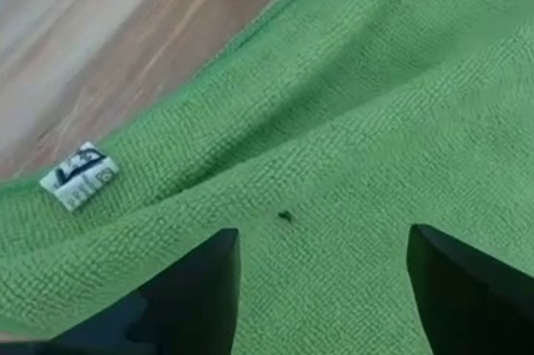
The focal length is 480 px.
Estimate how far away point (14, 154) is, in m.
0.16
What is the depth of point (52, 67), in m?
0.17
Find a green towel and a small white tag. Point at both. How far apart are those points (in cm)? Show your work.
Green towel: pixel (485, 88), depth: about 18.1 cm
Small white tag: pixel (88, 169), depth: about 15.2 cm
Gap in the image plane: about 14.3 cm
Depth gap = 18.1 - 15.2 = 2.9 cm
Distance = sqrt(gap in the image plane^2 + depth gap^2) = sqrt(14.3^2 + 2.9^2) = 14.6 cm
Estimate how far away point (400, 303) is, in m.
0.16
